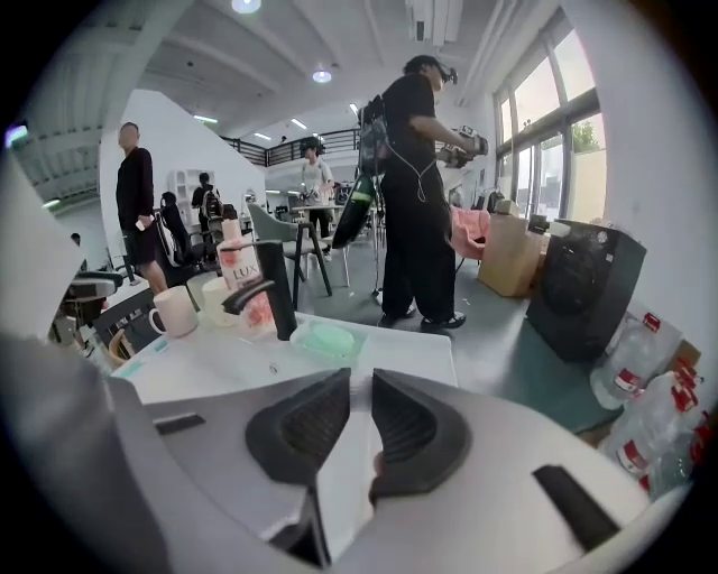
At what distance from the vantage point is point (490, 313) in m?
1.282

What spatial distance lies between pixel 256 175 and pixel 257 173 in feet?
0.404

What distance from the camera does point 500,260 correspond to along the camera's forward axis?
5.105 ft

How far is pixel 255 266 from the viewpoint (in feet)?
0.930

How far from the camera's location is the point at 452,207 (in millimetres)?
2200

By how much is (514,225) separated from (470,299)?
0.896 m

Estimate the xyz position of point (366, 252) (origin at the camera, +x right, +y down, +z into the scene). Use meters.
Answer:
(0.055, -0.630, 3.016)

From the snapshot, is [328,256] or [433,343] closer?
[433,343]

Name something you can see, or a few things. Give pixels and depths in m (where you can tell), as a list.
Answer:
- thin toothbrush handle (377,466)
- green soap (324,339): 0.275 m

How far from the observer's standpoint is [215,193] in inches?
110.60

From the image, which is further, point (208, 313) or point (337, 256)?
point (337, 256)

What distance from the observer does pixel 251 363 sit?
247 mm

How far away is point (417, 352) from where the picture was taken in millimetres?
278

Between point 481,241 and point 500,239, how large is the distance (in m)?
0.544

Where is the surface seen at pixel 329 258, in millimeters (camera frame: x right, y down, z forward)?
(-515, -445, 2523)

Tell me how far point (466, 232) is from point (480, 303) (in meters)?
0.951

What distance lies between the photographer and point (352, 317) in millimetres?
1208

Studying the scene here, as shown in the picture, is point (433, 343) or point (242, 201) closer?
point (433, 343)
